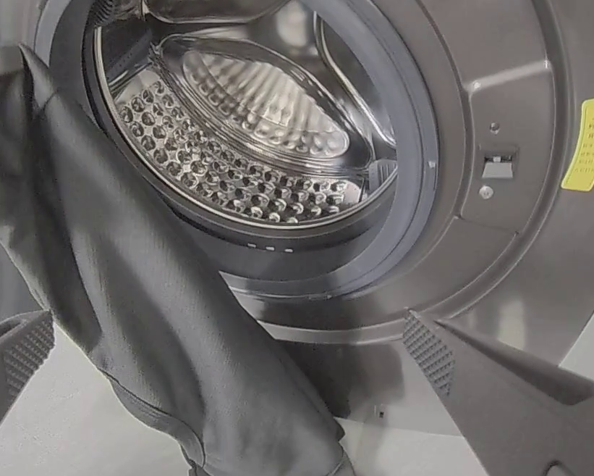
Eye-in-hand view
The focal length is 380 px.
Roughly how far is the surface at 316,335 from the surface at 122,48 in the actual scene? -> About 17.4 inches
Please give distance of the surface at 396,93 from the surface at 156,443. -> About 24.5 inches
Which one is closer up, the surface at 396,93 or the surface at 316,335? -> The surface at 396,93
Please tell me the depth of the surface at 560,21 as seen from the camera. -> About 5.2 inches
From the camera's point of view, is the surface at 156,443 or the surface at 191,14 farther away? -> The surface at 156,443
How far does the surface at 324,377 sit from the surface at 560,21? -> About 16.5 inches
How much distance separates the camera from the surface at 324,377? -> About 18.0 inches
